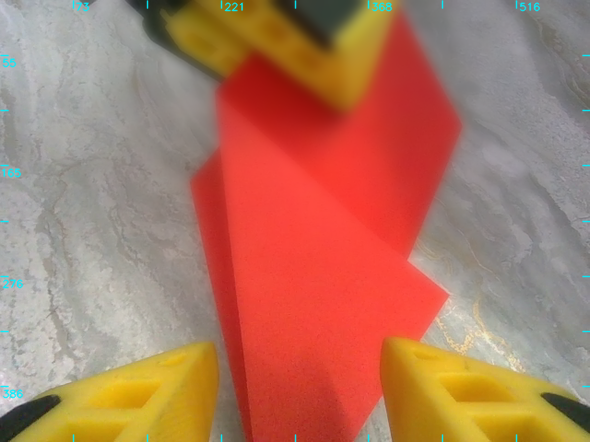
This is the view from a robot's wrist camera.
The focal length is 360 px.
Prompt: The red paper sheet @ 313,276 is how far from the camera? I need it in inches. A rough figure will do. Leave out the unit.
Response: 4

